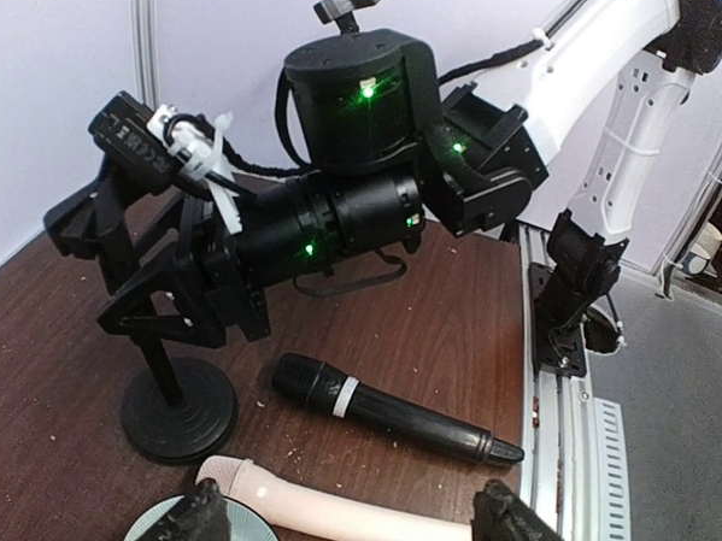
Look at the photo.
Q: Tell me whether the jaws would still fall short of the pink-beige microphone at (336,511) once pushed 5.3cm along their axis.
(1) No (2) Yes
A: 2
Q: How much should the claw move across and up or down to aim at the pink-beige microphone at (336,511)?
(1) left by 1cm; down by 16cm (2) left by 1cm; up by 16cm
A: 1
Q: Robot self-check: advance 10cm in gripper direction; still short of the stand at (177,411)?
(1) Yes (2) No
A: 1
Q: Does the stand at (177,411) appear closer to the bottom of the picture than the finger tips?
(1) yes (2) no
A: 2
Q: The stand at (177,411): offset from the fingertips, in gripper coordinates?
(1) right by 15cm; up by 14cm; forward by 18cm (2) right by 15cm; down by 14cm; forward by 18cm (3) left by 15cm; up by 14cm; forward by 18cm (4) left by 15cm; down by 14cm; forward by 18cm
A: 4
